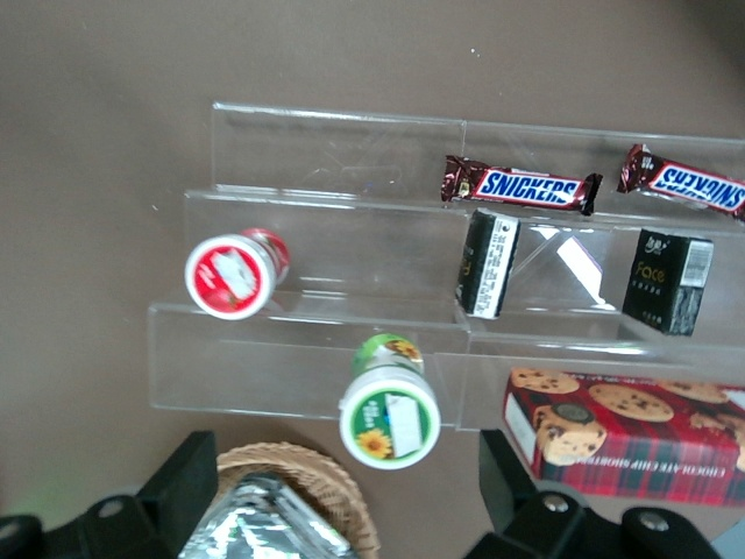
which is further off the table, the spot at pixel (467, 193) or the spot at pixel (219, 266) the spot at pixel (219, 266)
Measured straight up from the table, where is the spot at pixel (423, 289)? 3.4 centimeters
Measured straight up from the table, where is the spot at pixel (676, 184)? 4.4 centimeters
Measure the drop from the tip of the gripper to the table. 31.7 centimeters
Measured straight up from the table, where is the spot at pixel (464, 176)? 3.8 centimeters
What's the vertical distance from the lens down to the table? 45.8 centimeters
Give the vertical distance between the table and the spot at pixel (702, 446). 23.6 centimeters
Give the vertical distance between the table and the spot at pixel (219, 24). 0.0 centimeters
